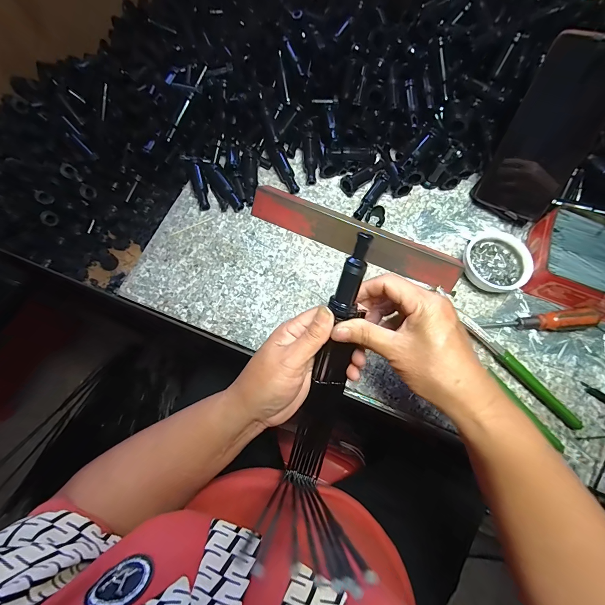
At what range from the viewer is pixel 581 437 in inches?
12.78

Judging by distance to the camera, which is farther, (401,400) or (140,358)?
(140,358)

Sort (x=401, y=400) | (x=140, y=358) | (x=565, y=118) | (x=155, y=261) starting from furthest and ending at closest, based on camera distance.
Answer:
(x=140, y=358)
(x=565, y=118)
(x=155, y=261)
(x=401, y=400)

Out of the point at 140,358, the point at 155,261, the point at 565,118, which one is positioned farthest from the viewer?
the point at 140,358

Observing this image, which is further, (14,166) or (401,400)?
(14,166)

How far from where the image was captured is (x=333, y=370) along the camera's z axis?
0.292 metres

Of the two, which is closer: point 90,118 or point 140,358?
point 90,118

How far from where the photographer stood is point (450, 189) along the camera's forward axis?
0.422 metres

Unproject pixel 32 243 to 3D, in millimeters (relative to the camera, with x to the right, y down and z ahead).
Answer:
(-340, -74, 396)

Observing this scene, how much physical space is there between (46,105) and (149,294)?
1.030ft

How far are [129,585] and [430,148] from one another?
51.1cm

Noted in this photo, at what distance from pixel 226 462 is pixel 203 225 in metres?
0.273

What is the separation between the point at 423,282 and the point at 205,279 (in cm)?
25.9

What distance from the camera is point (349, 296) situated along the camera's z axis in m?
0.256

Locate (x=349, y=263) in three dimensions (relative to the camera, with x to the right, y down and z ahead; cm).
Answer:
(3.7, -3.1, 24.6)

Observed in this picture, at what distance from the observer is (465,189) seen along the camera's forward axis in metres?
0.425

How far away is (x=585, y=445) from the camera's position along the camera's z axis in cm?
32.1

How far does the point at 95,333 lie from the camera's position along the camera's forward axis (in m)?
1.097

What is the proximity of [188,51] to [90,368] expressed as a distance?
1.101 m

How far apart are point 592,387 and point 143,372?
44.75 inches

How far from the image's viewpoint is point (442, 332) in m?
0.226

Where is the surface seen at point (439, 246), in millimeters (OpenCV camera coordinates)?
(173, -70, 396)

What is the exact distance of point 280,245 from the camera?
1.276 ft
